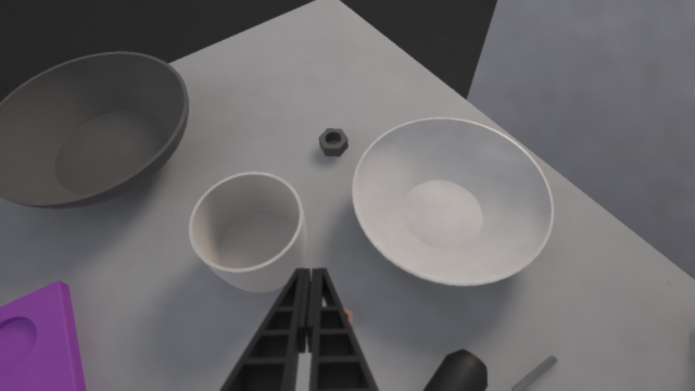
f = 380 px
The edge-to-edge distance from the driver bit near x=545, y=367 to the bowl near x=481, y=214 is 4.9 cm.
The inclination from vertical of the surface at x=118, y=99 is 47°.
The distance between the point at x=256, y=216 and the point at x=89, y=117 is 17.4 cm.
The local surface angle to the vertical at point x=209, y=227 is 3°.
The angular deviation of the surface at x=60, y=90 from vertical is 33°.
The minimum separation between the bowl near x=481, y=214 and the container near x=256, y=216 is 3.0 cm.
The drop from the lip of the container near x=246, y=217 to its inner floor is 3.9 cm.
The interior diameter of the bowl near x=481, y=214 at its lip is 11.8 cm.
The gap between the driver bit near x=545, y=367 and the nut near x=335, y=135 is 18.2 cm.
